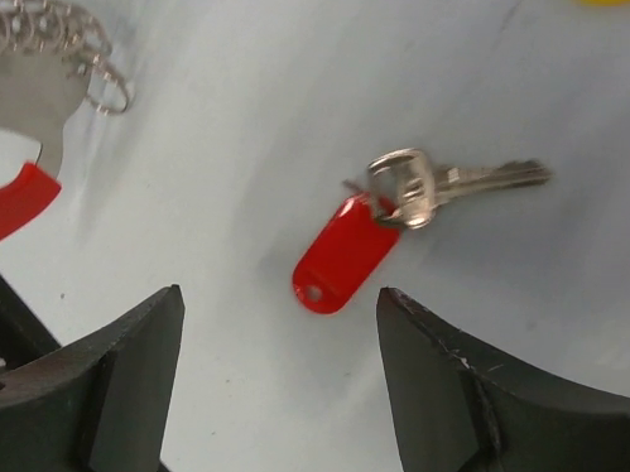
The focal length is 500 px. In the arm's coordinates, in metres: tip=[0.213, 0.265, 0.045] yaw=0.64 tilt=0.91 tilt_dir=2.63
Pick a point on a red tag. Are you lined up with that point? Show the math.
Red tag: at (351, 245)
Going straight down, the gripper lands at: (316, 284)
Offset right in the image ≈ 0.013 m
Offset up in the image ≈ 0.014 m
Image right, in the arm's axes = (cos(yaw), sin(yaw)) = (cos(0.64), sin(0.64)) = (0.802, 0.597)
Image up, in the arm's axes = (-sin(yaw), cos(yaw)) = (-0.597, 0.802)
Move = offset right × image right + offset up × image up = 0.013 × (0.802, 0.597) + 0.014 × (-0.597, 0.802) = (0.002, 0.019) m
Goal = tip + move = (0.213, 0.265) + (0.002, 0.019) = (0.215, 0.284) m
Length of the move = √(0.002² + 0.019²) = 0.019 m
Lined up (within 0.02 m)? 0.019 < 0.02, so yes
